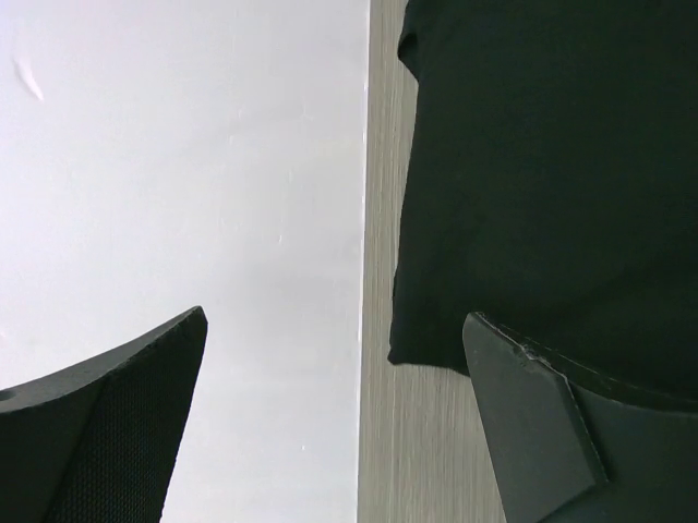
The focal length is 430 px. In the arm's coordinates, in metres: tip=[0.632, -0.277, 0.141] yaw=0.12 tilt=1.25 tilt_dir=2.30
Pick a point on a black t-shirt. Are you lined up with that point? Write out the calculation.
Black t-shirt: at (549, 222)
Where the gripper would land if lowered vertically: (516, 303)
Error right in the picture ≈ 0.012 m
Error up in the picture ≈ 0.037 m
Picture right, in the arm's axes = (cos(yaw), sin(yaw)) = (cos(0.12), sin(0.12)) = (0.993, 0.120)
Picture up, in the arm's axes = (-sin(yaw), cos(yaw)) = (-0.120, 0.993)
Move = error right · picture right + error up · picture up = 0.012 · (0.993, 0.120) + 0.037 · (-0.120, 0.993) = (0.007, 0.038) m
Target = tip + move = (0.632, -0.277) + (0.007, 0.038) = (0.639, -0.239) m
Length of the move = √(0.007² + 0.038²) = 0.039 m
Lined up (within 0.02 m)? 0.039 ≥ 0.02, so no
